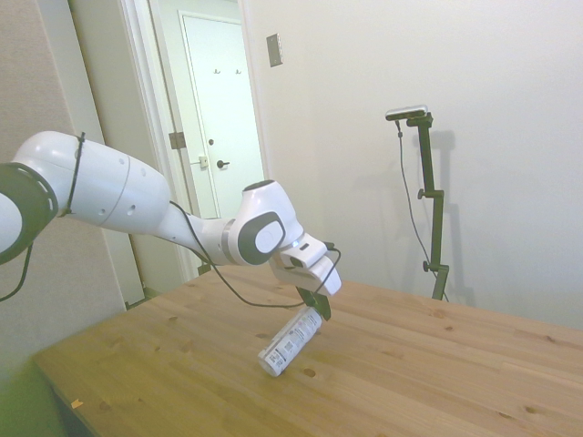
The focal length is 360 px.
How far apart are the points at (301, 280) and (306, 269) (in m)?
0.072
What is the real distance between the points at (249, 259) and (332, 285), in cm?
18.0
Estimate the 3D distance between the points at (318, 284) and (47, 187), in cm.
48.8
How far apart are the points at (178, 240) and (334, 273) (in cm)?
30.5
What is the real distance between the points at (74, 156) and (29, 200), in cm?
8.8
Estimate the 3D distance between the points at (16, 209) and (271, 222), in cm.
38.3
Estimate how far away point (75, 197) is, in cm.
44.0
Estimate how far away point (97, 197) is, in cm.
45.3
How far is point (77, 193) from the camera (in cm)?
44.0
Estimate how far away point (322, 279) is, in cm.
69.5
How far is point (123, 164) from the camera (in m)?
0.478
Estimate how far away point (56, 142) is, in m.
0.430
